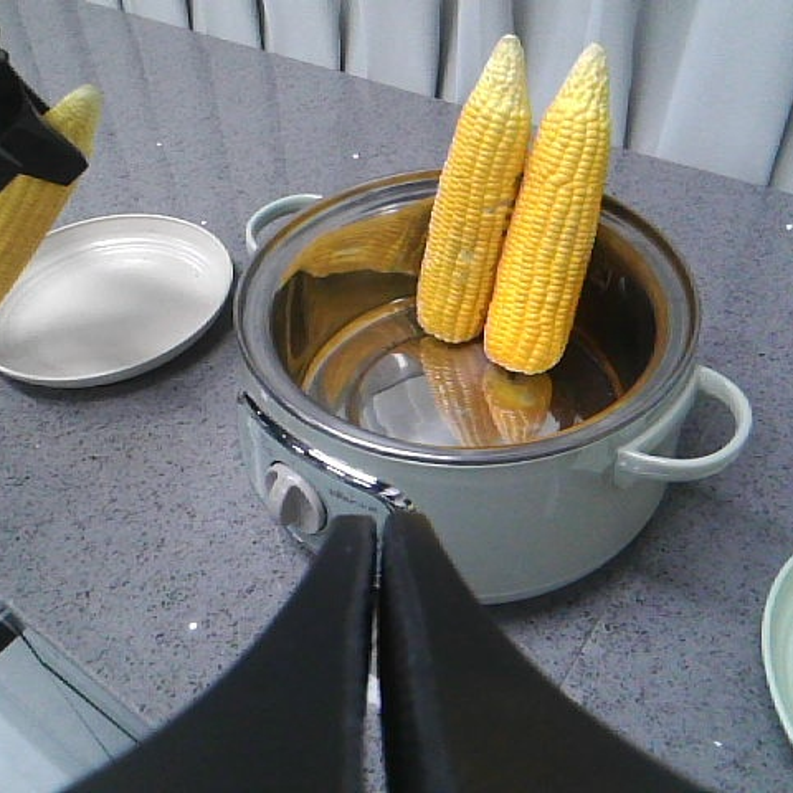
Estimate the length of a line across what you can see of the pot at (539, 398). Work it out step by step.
Real span: about 23.3 cm
Opposite edges: (243, 356), (749, 429)
Apparent span = sqrt((749 - 243)^2 + (429 - 356)^2) = 511 px
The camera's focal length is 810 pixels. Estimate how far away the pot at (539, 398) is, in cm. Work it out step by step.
Depth = focal length * real span / apparent span = 810 * 23.3 / 511 = 36.9 cm
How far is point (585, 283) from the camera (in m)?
0.48
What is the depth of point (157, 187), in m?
0.77
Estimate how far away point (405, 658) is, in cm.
8.1
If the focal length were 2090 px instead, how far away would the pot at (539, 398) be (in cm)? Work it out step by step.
Depth = focal length * real span / apparent span = 2090 * 23.3 / 511 = 95.3 cm
